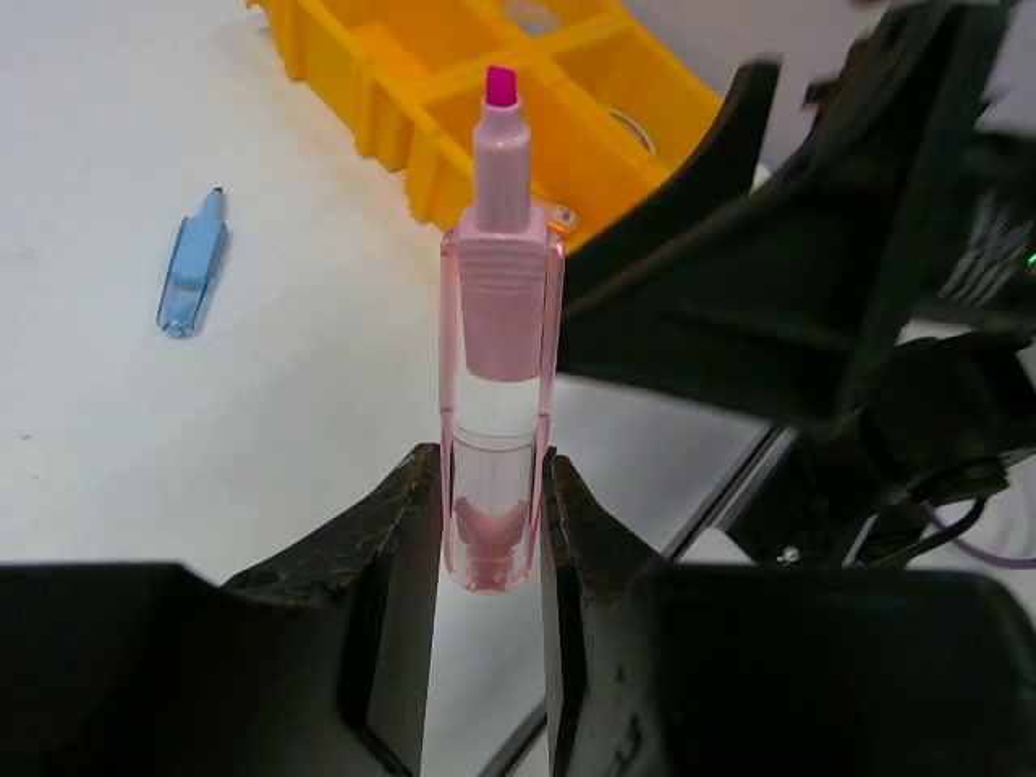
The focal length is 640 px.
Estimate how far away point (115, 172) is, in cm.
40.5
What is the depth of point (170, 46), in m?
0.465
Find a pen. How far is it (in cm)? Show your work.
Pixel: (502, 254)
Opposite edges: (440, 328), (557, 331)
Size in pixels = √((557 − 440)² + (331 − 328)²) = 117 px
True size ≈ 2.6 cm
Depth = focal length × true size ÷ size in pixels = 640 × 2.6 ÷ 117 = 14.2 cm
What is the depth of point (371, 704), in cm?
7.6
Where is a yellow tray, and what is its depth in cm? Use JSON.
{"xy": [594, 157], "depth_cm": 44.8}
